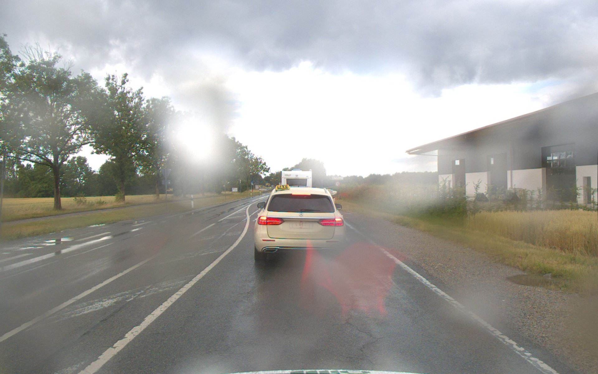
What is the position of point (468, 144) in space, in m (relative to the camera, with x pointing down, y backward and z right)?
(-5.21, -69.44, 22.78)

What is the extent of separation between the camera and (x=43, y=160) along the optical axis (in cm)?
3727

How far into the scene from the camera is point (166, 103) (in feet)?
174

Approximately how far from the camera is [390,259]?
34.7 ft

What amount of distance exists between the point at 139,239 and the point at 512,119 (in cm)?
3729

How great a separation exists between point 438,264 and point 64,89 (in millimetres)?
36989

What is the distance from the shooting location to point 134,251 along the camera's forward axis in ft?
39.9

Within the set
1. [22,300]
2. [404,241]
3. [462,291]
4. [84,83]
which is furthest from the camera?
[84,83]

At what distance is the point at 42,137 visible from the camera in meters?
35.4

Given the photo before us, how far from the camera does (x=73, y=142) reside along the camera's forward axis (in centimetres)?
3819

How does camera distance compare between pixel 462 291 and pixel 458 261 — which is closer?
pixel 462 291

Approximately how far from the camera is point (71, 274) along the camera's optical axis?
891 cm

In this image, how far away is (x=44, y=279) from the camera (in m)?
8.29

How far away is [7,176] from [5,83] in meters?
6.92

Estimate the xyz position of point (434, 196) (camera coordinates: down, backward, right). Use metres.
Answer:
(0.69, -29.02, 7.51)

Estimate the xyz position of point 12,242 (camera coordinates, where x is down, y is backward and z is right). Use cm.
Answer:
(190, -1711, -990)

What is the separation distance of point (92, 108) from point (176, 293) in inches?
1269

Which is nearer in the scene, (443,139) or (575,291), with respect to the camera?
(575,291)

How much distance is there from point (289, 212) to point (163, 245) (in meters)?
5.43

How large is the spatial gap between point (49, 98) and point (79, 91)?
3.65 m

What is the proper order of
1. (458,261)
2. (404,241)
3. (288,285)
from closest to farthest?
(288,285) < (458,261) < (404,241)

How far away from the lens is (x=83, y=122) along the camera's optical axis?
3921cm

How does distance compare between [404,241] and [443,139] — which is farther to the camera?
[443,139]
